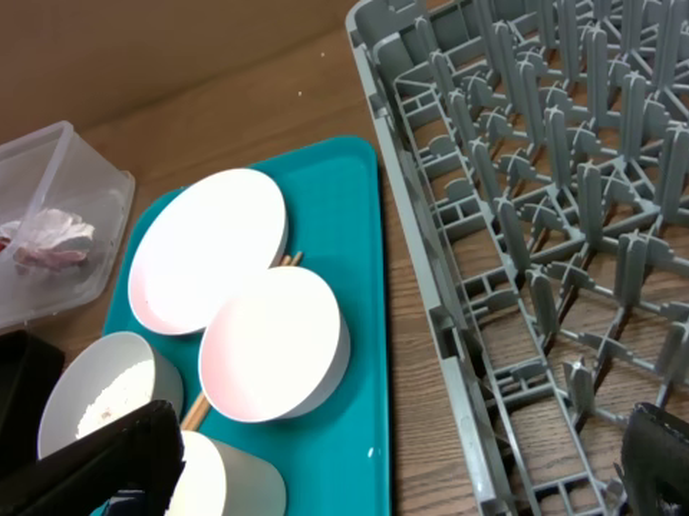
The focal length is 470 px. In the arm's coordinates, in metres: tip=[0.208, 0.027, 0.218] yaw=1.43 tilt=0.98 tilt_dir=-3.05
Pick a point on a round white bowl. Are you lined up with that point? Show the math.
Round white bowl: at (274, 351)
Going straight down, the gripper lands at: (505, 477)
Gap right in the image ≈ -0.185 m
Gap up in the image ≈ 0.102 m
Image right, in the arm's axes = (cos(yaw), sin(yaw)) = (cos(1.43), sin(1.43)) = (0.140, 0.990)
Image up, in the arm's axes = (-sin(yaw), cos(yaw)) = (-0.990, 0.140)
Move = gap right × image right + gap up × image up = -0.185 × (0.140, 0.990) + 0.102 × (-0.990, 0.140) = (-0.127, -0.169) m
New position = tip + move = (0.208, 0.027) + (-0.127, -0.169) = (0.081, -0.142) m
Distance to move = √((-0.127)² + (-0.169)²) = 0.211 m
Lined up (within 0.02 m)? 0.211 ≥ 0.02, so no
